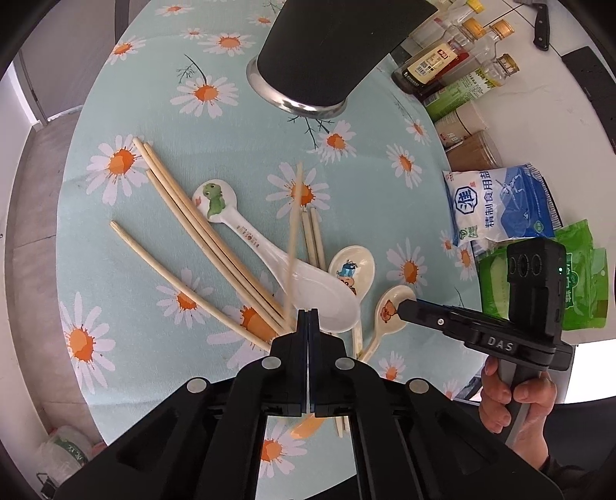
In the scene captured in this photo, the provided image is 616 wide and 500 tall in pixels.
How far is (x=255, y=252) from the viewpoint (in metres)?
0.159

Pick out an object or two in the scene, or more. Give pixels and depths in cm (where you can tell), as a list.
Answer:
- salt bag [497, 204]: 25.1 cm
- dinosaur spoon [246, 231]: 15.8 cm
- single chopstick [295, 227]: 17.8 cm
- daisy tablecloth [216, 127]: 16.2 cm
- black utensil holder [327, 50]
- cartoon spoon [351, 269]: 18.8 cm

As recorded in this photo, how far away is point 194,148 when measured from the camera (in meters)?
0.152

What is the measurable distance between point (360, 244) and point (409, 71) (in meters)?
0.321

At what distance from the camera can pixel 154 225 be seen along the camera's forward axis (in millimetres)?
133

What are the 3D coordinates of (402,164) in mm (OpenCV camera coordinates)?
(110, -111, 253)

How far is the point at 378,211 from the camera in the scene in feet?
0.722

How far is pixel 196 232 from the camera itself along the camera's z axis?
14.4 cm

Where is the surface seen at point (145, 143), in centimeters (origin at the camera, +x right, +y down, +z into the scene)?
(-12.1, -8.4, 12.9)

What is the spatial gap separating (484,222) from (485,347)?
216mm

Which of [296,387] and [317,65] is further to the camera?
[317,65]

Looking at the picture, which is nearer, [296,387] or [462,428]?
[462,428]

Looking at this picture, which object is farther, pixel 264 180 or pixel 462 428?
pixel 264 180

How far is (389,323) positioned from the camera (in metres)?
0.196

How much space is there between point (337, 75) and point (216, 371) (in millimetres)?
248

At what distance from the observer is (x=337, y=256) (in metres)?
0.169

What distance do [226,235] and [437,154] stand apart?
12.74 inches

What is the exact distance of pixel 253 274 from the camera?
0.159 m
